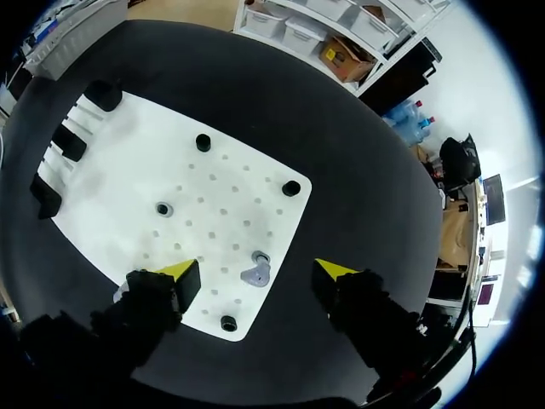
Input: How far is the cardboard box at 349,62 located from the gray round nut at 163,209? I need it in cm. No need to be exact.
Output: 146 cm
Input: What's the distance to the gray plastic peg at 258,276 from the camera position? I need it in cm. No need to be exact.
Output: 10 cm
